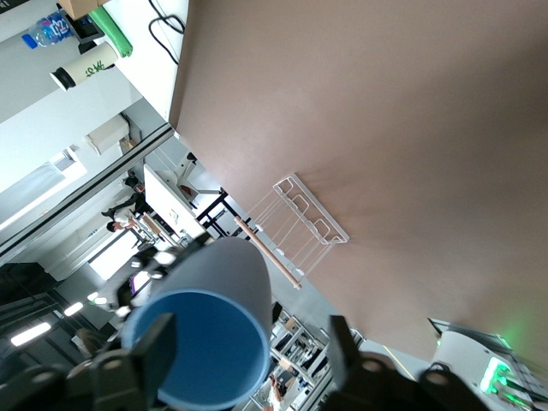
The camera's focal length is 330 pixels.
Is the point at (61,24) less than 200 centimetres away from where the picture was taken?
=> Yes.
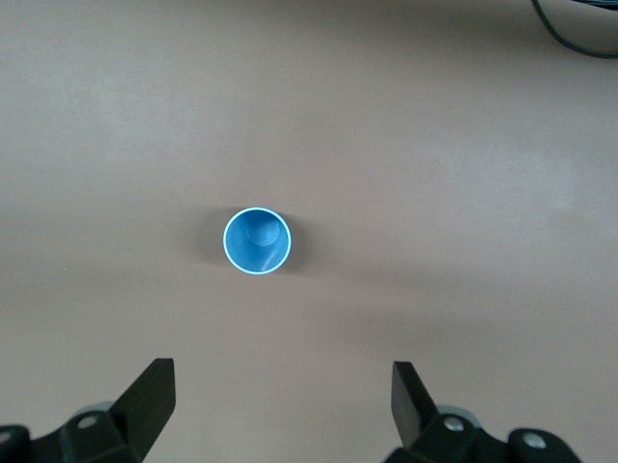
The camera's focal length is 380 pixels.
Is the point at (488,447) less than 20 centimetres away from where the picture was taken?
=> Yes.
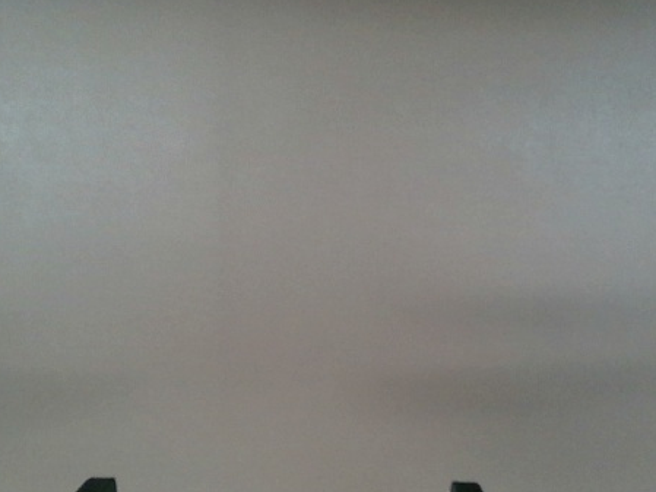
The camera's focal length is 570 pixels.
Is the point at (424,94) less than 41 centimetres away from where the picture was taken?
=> No.
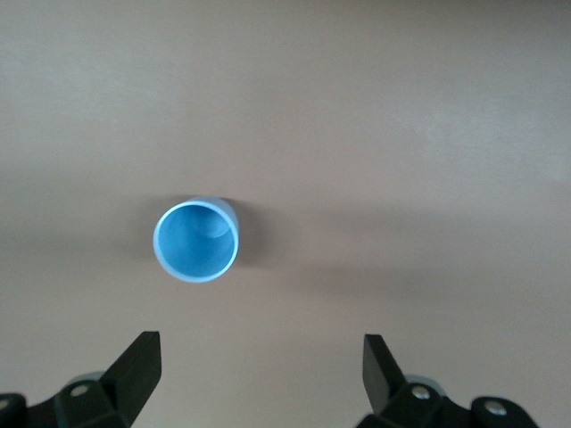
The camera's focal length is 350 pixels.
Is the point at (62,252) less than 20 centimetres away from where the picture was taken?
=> No.
